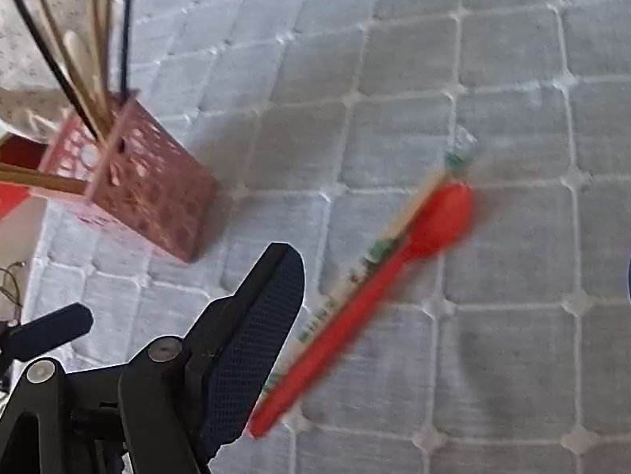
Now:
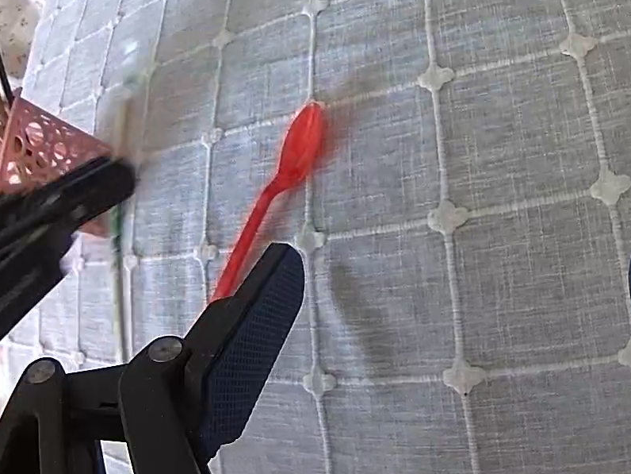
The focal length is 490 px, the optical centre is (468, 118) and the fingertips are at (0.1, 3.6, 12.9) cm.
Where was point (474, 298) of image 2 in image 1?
[596, 374]
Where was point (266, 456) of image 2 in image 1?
out of view
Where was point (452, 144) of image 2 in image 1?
[587, 240]
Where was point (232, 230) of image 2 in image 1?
[350, 285]
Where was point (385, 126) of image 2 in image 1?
[526, 215]
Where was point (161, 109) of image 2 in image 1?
[273, 150]
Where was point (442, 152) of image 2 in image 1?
[579, 245]
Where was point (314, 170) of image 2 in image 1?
[450, 243]
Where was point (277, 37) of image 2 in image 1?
[415, 111]
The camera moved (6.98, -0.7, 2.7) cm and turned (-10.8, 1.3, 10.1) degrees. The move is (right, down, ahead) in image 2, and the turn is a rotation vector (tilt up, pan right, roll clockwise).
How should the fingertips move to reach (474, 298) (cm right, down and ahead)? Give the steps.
Match in image 1: (596, 374)
Lens distortion: too large to triangulate
Depth ~ 19.4 cm
Right of the camera ~ 0.2 cm
Down from the camera ~ 7.5 cm
From the fingertips = (right, down, depth) - fingertips = (0.2, 7.5, 19.4) - (0.1, 3.6, 12.9) = (0.1, 3.9, 6.5) cm
Is that point where the fingertips would close? no
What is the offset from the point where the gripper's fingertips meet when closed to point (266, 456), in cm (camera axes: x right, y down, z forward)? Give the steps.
Match in image 1: out of view, so can't triangulate
Depth ~ 18.4 cm
Right of the camera ~ -10.0 cm
Down from the camera ~ 16.7 cm
From the fingertips = (right, down, depth) - fingertips = (-10.0, 16.7, 18.4) - (0.1, 3.6, 12.9) = (-10.1, 13.1, 5.5) cm
Is that point where the fingertips would close? no
